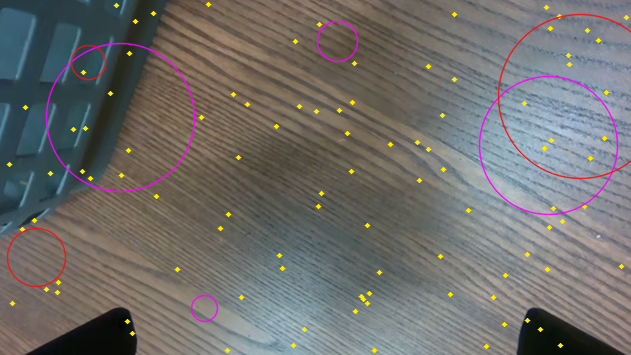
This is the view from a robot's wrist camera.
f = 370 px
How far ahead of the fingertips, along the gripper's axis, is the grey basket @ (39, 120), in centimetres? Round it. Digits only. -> 10
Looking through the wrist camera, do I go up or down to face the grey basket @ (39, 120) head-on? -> up
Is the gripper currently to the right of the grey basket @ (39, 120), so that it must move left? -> Yes.
